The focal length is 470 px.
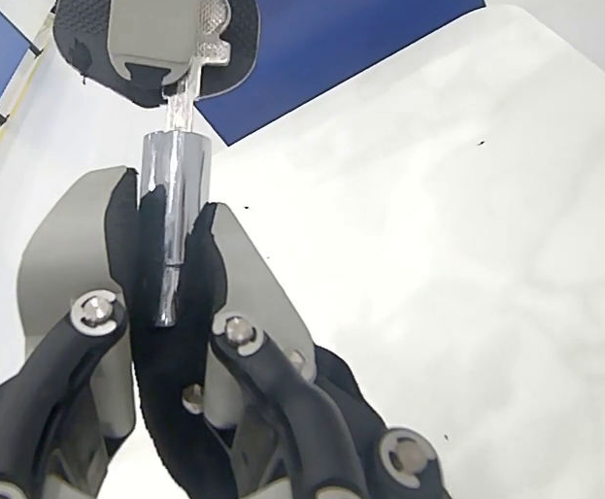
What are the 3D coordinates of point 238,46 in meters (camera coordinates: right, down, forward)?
(-0.016, -0.054, 0.120)

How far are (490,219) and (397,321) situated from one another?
0.113m

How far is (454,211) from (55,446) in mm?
420

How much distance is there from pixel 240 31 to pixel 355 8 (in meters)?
0.563

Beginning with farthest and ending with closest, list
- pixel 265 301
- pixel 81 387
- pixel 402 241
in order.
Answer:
pixel 402 241 → pixel 265 301 → pixel 81 387

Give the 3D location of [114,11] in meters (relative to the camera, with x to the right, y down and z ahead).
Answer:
(-0.042, -0.056, 0.098)

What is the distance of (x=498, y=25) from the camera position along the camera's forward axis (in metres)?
0.551

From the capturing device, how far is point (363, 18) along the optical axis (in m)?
0.628

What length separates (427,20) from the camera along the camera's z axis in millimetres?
645

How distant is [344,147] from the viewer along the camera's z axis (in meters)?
0.556

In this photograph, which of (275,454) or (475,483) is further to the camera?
(475,483)

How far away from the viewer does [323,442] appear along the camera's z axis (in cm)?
7.6

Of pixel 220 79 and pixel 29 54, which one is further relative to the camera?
pixel 29 54

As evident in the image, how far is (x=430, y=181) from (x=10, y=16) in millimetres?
5606

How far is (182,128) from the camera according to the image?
118 mm

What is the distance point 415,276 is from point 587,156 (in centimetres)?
16.0

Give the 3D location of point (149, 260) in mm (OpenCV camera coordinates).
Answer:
(-37, 3, 111)

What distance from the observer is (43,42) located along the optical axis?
4.790 m

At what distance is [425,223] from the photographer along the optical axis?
0.453 m

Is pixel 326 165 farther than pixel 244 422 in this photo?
Yes

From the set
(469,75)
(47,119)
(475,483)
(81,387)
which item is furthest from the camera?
(47,119)

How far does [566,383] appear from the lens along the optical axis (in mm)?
339

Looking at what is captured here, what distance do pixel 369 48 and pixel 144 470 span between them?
1.919ft
